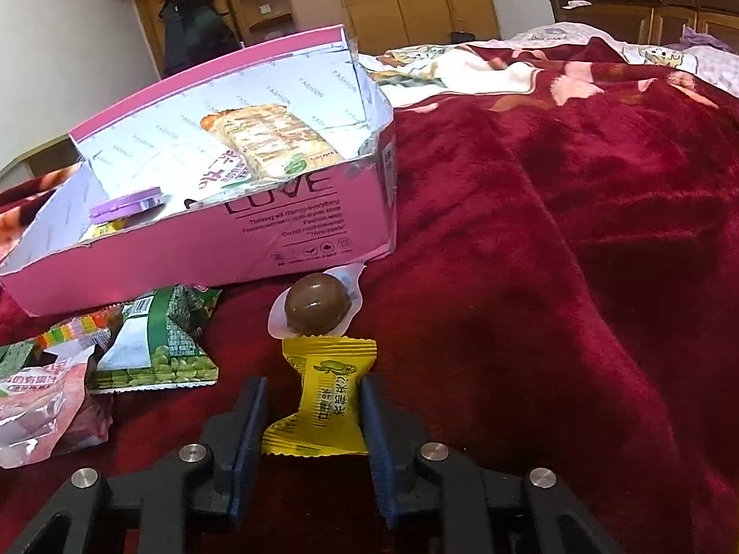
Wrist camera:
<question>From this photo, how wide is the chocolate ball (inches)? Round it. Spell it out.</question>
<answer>one inch</answer>
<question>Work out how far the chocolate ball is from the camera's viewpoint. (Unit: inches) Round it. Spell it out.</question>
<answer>six inches</answer>
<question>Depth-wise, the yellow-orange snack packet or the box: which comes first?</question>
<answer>the yellow-orange snack packet</answer>
